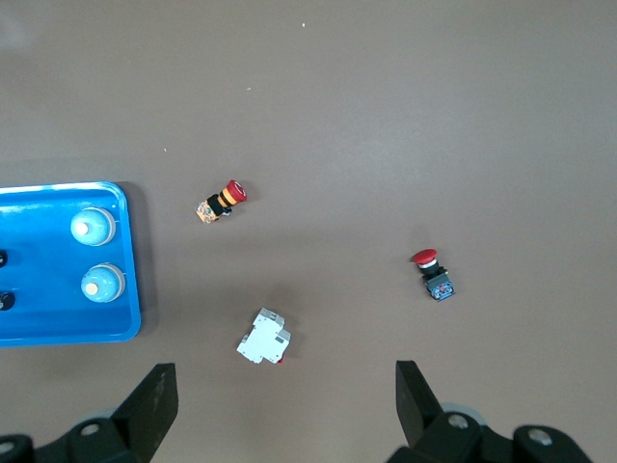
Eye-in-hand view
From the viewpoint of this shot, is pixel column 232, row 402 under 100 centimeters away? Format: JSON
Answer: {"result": true}
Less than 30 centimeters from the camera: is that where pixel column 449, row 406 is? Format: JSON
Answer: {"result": false}
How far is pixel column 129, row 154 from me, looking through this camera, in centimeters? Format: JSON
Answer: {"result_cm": 60.3}
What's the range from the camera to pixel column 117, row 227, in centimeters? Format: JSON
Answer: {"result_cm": 61.7}
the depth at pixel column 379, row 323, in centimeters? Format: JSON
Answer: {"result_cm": 62.0}
